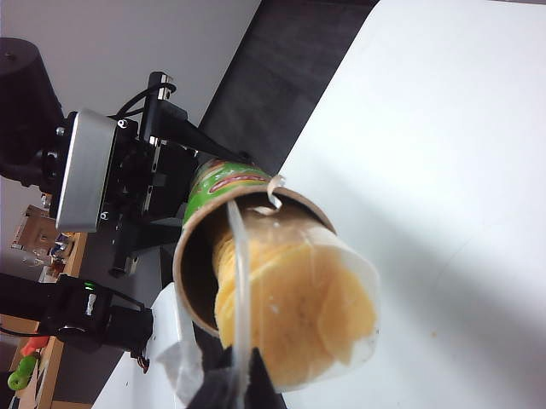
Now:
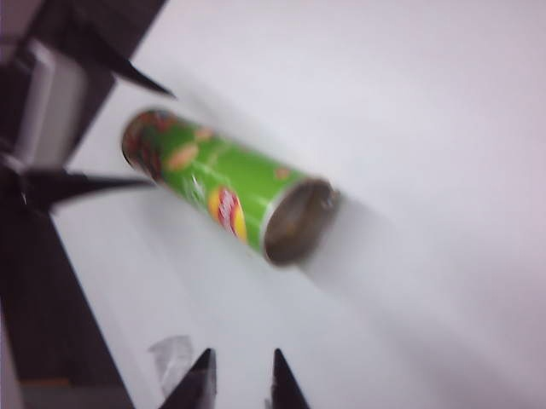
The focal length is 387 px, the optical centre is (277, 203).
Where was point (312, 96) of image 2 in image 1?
[502, 159]
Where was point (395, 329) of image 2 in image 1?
out of view
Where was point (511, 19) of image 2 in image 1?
out of view
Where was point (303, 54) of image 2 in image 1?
[487, 115]
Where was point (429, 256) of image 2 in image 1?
out of view
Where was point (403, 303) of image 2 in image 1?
out of view
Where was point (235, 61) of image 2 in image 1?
[408, 126]
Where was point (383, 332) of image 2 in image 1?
out of view
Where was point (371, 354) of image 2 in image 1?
out of view
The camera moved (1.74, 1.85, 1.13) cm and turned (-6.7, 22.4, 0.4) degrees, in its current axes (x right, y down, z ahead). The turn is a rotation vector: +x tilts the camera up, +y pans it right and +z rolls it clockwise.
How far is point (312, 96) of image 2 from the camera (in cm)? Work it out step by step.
In image 1: (502, 159)
Lens distortion: small
Corrected for the turn = (502, 159) rotated by (6.7, -22.4, -0.4) degrees = (332, 120)
Shift in y = 120 - 96 = 24 px
Pixels from centre = 120 - 203 = -83 px
Depth = (focal length · move down - pixels from centre · move ahead) / shift = (387 · 1.85 - (-83) · 1.13) / 24 = (715.95 - (-93.79)) / 24 = 809.74 / 24 = 33.7 cm
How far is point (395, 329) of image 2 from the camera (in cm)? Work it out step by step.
In image 1: out of view, so can't triangulate
Estimated depth ≈ 24.9 cm
